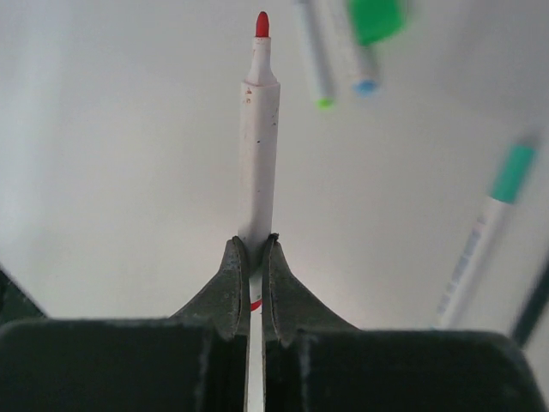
(1) Quick one: point x=54, y=147 nearer the lens than point x=538, y=178?
A. Yes
B. No
Solution: B. No
(2) Quick one: point x=390, y=137 nearer the lens than point x=464, y=344?
A. Yes
B. No
Solution: B. No
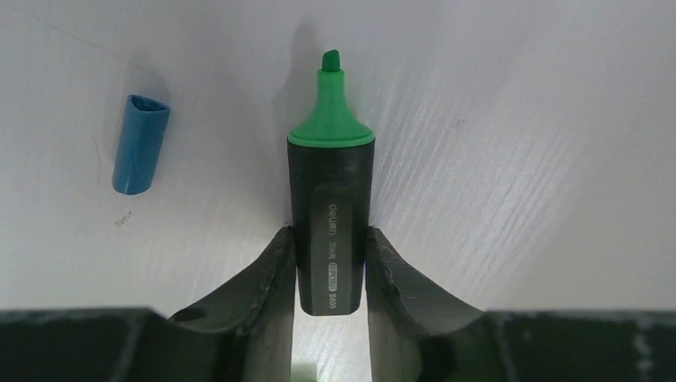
(3) Quick one: point x=14, y=363 nearer the lens than point x=540, y=75?
A. Yes
B. No
Solution: A. Yes
(4) Quick one: point x=355, y=294 nearer the lens than point x=325, y=23?
A. No
B. Yes
Solution: A. No
